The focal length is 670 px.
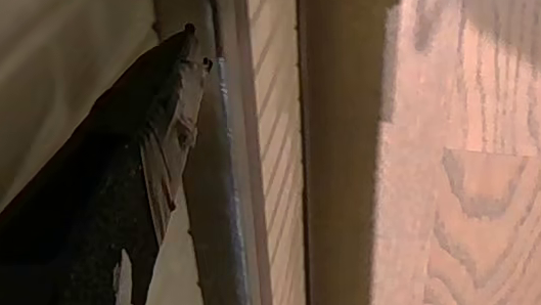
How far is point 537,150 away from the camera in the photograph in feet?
1.571

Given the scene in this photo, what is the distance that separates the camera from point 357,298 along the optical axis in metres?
0.632

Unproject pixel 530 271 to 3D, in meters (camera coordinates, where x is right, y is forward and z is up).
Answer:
(0.232, 0.570, -0.107)

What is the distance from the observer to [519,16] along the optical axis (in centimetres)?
38.6

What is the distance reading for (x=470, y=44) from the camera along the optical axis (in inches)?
16.09

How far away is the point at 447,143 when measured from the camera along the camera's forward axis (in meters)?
0.489

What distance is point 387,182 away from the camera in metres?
0.527

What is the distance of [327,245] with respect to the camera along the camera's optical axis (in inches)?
23.11

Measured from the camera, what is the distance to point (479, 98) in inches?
17.56

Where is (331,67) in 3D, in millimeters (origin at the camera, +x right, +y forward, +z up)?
(43, 444, 58)

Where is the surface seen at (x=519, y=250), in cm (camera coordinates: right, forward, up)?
(21.6, 55.5, -8.6)

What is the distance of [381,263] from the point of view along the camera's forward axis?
1.950ft

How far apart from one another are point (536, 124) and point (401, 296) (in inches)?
9.19
